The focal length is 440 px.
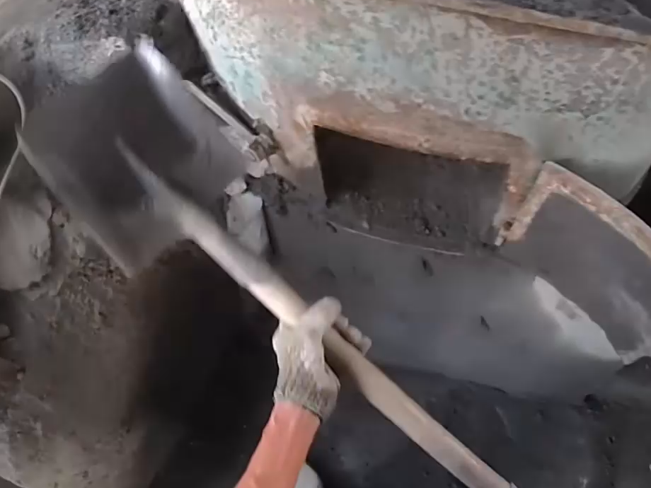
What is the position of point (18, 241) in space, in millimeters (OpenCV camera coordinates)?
(-627, -3, 733)

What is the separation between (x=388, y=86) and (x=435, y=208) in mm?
389

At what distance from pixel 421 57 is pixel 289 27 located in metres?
0.193

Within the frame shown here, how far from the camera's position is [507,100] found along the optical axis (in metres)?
0.549

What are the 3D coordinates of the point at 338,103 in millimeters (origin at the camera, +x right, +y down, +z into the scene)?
(22, -224, 671)

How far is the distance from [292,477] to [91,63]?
87.8 cm

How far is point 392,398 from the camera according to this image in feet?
1.566

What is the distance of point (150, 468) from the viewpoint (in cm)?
114.0

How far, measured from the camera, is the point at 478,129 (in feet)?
1.994

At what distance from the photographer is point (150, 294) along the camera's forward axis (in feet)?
3.216

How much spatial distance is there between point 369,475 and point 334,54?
119.0 cm

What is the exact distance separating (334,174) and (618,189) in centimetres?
66.4

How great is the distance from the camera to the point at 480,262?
93.0cm

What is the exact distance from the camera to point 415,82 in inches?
22.12

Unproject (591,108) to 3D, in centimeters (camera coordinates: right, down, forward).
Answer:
(39.7, -19.8, 53.5)

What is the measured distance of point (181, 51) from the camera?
31.24 inches

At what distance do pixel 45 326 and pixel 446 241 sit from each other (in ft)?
2.925

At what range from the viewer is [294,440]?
0.418m
